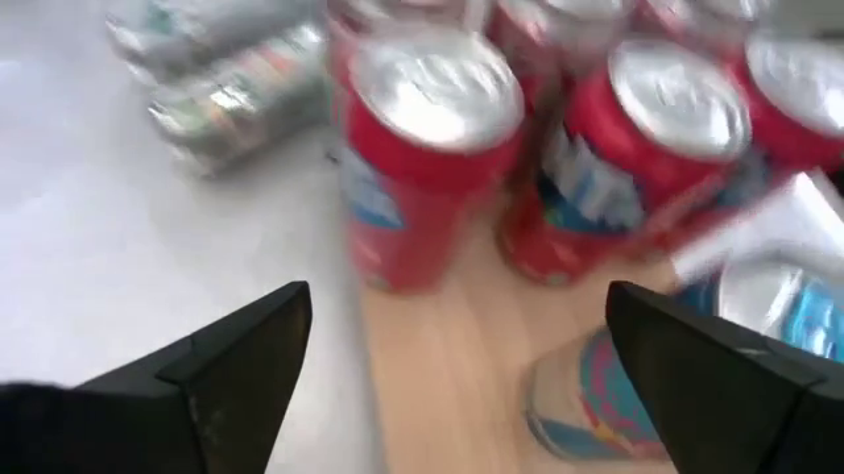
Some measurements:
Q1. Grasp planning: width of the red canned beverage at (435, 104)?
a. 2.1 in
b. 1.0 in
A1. a

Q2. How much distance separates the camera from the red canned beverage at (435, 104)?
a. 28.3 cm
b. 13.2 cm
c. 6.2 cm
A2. b

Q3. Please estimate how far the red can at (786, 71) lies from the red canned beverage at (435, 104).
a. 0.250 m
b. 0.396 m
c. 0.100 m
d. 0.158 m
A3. d

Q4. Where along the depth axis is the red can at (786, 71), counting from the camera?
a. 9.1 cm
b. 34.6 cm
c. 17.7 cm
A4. c

